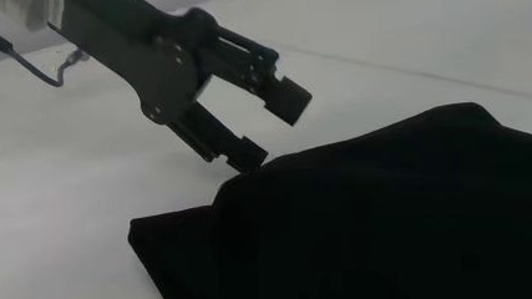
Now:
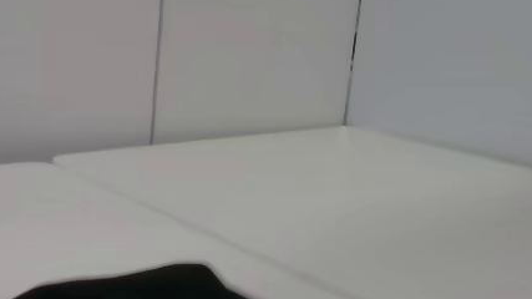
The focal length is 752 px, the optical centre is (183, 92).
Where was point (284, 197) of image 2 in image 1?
[393, 9]
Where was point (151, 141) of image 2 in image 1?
out of view
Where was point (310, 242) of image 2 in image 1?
[427, 43]
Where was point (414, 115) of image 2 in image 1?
out of view
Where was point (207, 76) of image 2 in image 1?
out of view
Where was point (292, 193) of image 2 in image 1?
[400, 5]
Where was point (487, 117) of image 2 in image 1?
out of view
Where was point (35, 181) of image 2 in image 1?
hidden
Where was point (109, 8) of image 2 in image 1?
out of view
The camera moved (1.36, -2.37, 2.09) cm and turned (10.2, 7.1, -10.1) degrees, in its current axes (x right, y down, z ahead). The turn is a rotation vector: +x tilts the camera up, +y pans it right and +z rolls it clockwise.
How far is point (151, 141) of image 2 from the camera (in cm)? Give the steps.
In image 1: out of view, so can't triangulate
Depth by eye ≈ 105.8 cm
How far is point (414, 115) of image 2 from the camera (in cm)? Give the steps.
In image 1: out of view, so can't triangulate
Depth by eye ≈ 118.4 cm
